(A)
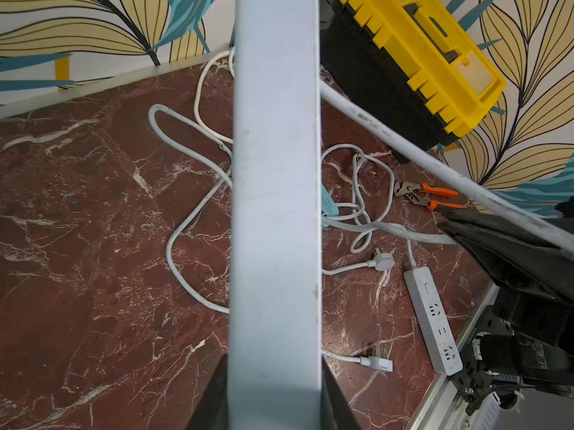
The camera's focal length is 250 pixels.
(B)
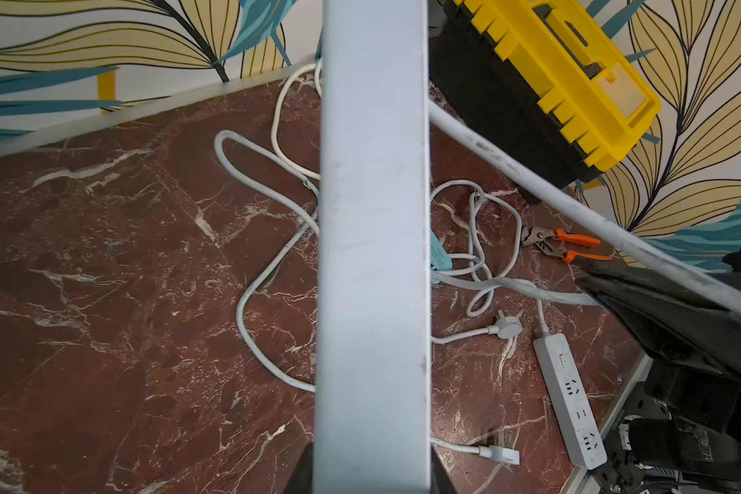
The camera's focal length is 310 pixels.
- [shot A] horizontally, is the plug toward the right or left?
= right
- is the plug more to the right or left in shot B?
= right
